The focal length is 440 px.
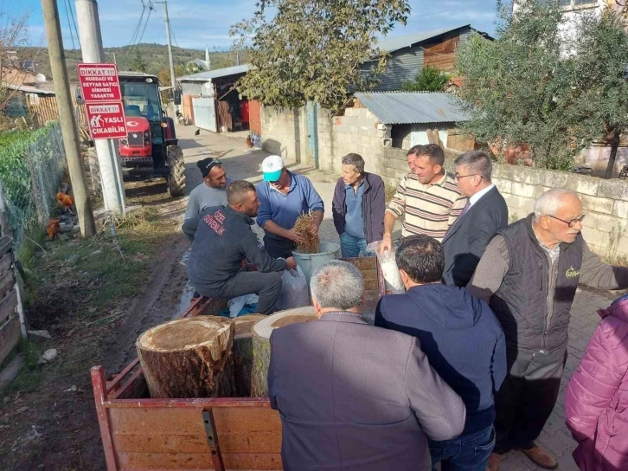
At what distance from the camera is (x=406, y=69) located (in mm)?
17828

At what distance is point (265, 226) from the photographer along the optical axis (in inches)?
175

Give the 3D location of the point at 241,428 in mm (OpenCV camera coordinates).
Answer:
(-381, 1014, 2324)

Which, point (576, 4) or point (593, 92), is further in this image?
point (576, 4)

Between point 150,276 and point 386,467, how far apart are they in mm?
5580

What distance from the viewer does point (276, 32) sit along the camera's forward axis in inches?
607

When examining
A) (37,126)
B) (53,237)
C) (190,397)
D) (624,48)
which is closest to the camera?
(190,397)

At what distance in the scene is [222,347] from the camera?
266 centimetres

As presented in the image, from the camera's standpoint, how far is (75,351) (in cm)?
457

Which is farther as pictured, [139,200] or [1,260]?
[139,200]

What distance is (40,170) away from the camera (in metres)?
9.12

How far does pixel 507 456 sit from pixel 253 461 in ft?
6.06

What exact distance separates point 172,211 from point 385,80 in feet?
35.0

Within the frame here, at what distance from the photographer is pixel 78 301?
18.6ft

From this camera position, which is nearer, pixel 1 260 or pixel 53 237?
pixel 1 260

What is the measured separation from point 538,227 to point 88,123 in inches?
316

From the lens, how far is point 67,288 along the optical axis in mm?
5988

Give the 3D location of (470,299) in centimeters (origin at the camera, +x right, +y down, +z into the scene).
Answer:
(70, 29, 198)

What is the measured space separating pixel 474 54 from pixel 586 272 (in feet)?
24.5

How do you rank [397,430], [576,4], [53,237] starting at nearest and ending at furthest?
1. [397,430]
2. [53,237]
3. [576,4]

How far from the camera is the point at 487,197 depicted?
3.16 meters

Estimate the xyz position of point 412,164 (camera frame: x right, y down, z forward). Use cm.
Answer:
(86, -63, 388)

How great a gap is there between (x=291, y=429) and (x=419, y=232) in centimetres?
257
